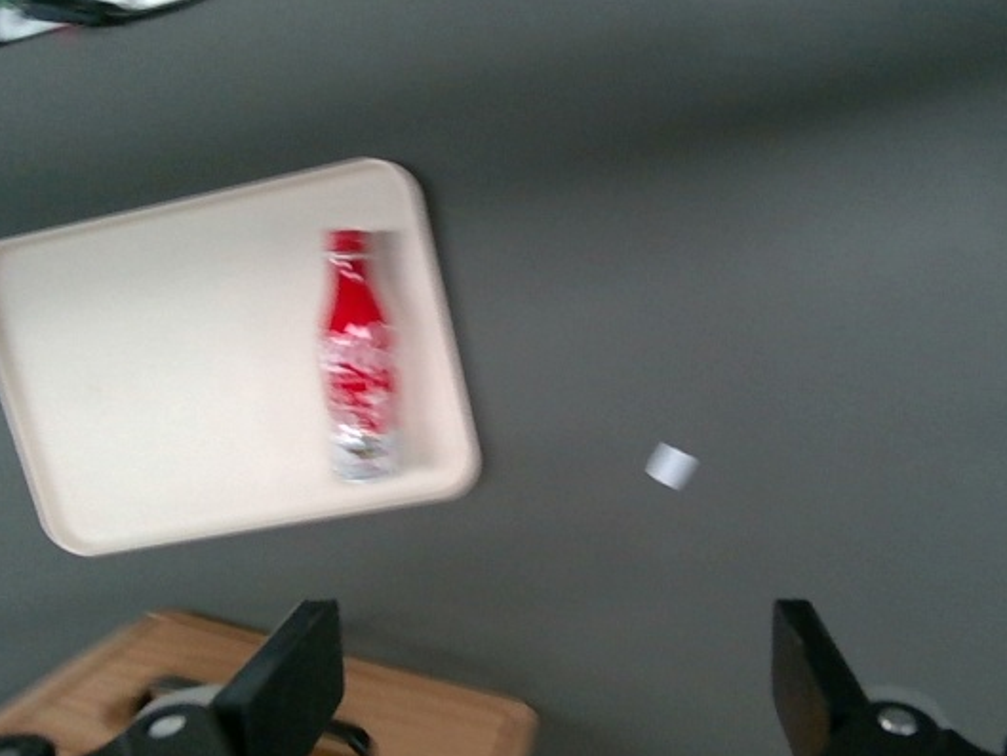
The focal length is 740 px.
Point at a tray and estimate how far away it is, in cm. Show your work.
Location: (168, 381)
Edges: (186, 200), (260, 529)
Span in pixels = √((260 − 186)² + (529 − 200)²) = 337 px
Real span ≈ 27.1 cm
Depth = focal length × real span / span in pixels = 740 × 27.1 / 337 = 59.5 cm
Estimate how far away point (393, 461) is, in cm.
58.6
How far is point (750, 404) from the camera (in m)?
0.565
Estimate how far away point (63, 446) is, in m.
0.605
